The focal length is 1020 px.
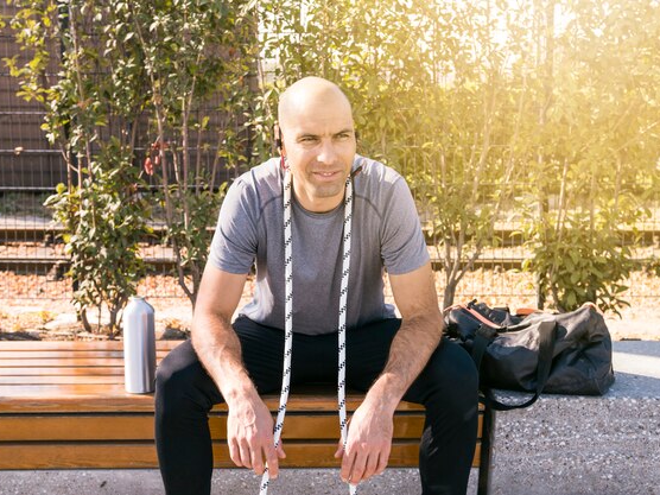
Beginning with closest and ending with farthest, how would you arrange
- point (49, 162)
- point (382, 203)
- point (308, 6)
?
point (382, 203) < point (308, 6) < point (49, 162)

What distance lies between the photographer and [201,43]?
195 inches

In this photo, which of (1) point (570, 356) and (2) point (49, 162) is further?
(2) point (49, 162)

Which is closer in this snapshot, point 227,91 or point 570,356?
point 570,356

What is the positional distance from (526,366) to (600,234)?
1.94 metres

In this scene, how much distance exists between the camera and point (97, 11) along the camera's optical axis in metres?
5.14

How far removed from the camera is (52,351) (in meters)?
3.92

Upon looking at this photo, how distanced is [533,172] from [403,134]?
687 millimetres

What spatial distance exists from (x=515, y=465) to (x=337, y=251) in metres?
0.97

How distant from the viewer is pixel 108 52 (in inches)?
206

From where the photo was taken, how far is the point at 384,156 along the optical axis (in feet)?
16.3

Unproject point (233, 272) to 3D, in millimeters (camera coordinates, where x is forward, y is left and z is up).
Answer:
(3201, 305, -79)

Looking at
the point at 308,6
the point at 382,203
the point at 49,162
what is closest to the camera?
the point at 382,203

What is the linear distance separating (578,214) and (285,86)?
160 centimetres

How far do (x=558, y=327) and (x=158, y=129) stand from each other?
8.77 feet

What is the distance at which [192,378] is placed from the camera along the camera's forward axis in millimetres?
3059

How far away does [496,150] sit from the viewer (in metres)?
5.20

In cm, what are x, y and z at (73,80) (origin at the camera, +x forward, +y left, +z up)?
(528, 133, 87)

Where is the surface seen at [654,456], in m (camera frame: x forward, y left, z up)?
(3.47, -1.11, -0.71)

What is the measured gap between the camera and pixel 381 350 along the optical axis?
3267 millimetres

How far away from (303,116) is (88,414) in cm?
119

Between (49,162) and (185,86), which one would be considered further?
(49,162)

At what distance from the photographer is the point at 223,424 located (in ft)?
10.7
